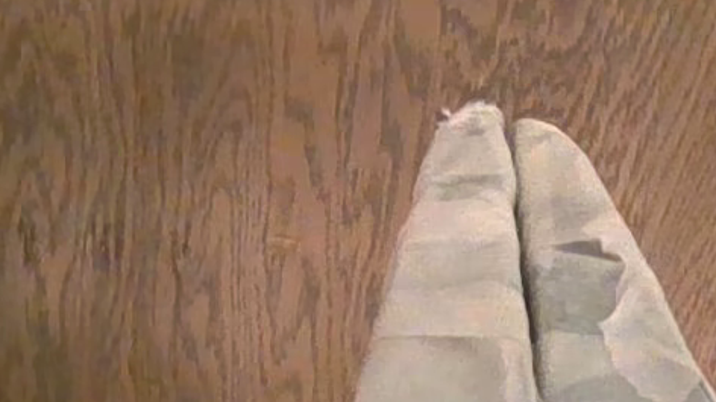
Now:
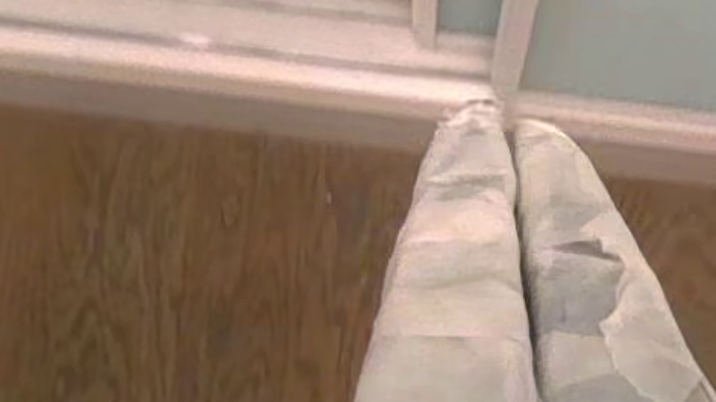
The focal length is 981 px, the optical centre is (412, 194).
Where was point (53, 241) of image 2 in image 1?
out of view
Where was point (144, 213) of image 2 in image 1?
out of view
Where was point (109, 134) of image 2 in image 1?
out of view
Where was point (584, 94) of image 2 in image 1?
out of view
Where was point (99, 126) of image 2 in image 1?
out of view
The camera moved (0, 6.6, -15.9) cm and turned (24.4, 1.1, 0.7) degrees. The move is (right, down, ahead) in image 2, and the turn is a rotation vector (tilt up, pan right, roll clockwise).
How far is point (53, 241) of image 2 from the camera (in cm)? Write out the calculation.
Same point in image 1: out of view, so can't triangulate
Depth ≈ 70.7 cm
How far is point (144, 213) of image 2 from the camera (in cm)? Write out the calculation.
Same point in image 1: out of view, so can't triangulate
Depth ≈ 71.8 cm
